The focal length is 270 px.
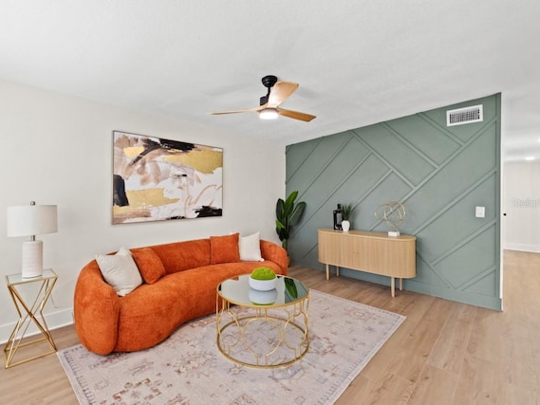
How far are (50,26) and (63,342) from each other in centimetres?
262

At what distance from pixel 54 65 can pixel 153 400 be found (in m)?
2.74

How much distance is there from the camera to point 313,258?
5.08 meters

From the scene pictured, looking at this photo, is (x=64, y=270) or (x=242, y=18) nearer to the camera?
(x=242, y=18)

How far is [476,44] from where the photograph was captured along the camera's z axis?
2102mm

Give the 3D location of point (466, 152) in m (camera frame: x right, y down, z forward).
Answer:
(2.40, -0.62, 3.40)

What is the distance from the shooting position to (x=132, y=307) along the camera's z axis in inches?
88.6

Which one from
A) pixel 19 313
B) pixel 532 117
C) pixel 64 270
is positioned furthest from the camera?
pixel 532 117

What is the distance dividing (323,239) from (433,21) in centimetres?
317

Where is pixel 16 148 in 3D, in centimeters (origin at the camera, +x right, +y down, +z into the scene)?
(-247, -53, 245)

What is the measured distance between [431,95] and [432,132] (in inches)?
27.6

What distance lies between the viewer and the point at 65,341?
2393 mm

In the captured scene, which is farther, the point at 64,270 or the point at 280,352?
the point at 64,270

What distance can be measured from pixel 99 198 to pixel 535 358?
14.5ft

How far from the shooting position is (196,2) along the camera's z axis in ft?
5.08

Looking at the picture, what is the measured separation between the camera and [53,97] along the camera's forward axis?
8.78 feet

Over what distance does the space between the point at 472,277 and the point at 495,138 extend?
166 cm

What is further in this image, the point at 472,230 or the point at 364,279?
the point at 364,279

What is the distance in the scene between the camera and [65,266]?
274cm

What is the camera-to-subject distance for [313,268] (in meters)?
5.02

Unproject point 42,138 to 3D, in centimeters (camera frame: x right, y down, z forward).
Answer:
(-234, -66, 260)

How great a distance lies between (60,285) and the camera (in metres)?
2.71

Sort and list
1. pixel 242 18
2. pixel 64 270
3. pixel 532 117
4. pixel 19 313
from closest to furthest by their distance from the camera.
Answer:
1. pixel 242 18
2. pixel 19 313
3. pixel 64 270
4. pixel 532 117
